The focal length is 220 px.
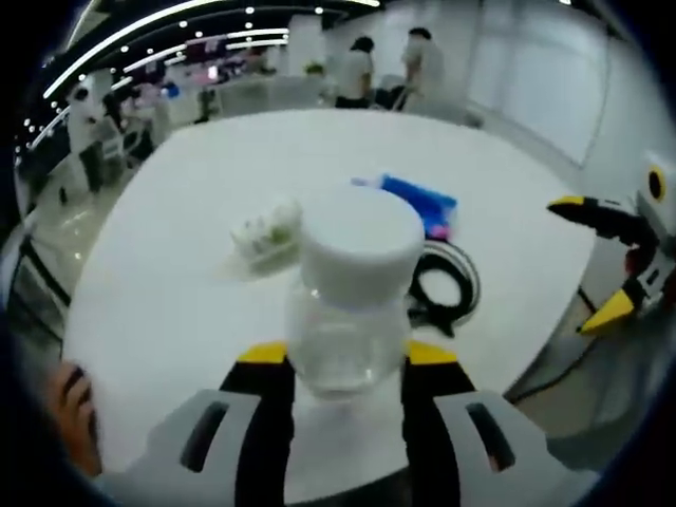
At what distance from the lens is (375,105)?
7.568ft

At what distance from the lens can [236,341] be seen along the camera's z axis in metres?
0.19

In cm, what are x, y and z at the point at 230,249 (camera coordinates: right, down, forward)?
(-15.3, -0.1, 27.3)

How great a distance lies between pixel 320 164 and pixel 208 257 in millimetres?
320

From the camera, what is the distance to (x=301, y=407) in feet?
0.52

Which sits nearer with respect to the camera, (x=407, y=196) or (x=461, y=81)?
(x=407, y=196)

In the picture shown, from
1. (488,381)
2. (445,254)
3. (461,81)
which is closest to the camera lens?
(488,381)

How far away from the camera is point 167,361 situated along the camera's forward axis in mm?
155

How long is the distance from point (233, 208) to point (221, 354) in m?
0.24

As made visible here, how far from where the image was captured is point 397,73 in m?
2.85

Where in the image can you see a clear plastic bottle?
(349, 306)

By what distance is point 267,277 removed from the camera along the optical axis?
0.25 metres

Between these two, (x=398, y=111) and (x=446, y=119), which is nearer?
(x=446, y=119)

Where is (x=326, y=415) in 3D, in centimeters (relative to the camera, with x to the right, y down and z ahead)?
(-1.6, 14.2, 15.4)

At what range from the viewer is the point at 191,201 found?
1.123 feet

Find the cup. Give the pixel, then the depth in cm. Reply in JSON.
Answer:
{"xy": [266, 230], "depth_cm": 23.2}

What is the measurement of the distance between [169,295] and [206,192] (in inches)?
9.11

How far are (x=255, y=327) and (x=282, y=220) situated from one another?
0.389 ft

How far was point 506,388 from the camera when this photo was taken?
168mm
